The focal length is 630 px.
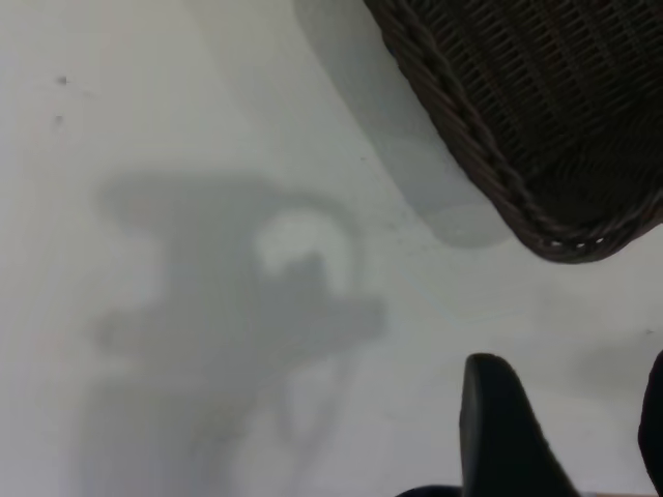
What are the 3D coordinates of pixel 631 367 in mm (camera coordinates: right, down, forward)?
(184, 70, 403)

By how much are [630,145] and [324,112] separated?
0.166 m

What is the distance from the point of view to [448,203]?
0.376m

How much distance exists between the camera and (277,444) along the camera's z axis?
36.3 centimetres

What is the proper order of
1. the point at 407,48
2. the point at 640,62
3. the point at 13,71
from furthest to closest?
the point at 640,62
the point at 13,71
the point at 407,48

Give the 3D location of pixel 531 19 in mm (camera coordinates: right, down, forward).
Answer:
(110, -135, 365)

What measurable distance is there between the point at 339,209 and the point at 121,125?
12.6 cm

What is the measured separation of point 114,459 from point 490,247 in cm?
24.4

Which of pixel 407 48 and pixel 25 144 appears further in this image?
pixel 25 144

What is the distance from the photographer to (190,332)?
0.351m

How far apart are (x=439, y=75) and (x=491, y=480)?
0.225m

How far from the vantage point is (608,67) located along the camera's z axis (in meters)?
0.370

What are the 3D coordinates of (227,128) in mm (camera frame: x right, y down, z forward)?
(-61, -70, 351)

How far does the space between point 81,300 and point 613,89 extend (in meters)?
0.321

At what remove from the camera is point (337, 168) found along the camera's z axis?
1.190 ft

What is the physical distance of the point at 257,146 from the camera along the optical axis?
0.354 m

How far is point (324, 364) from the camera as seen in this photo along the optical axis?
0.366 m

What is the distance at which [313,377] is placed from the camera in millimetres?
365

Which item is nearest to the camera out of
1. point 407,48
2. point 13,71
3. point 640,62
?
point 407,48

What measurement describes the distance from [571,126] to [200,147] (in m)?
0.212

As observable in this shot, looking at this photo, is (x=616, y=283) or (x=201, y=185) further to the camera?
(x=616, y=283)

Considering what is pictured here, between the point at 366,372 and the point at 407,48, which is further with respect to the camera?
the point at 366,372

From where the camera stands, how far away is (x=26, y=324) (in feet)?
1.103
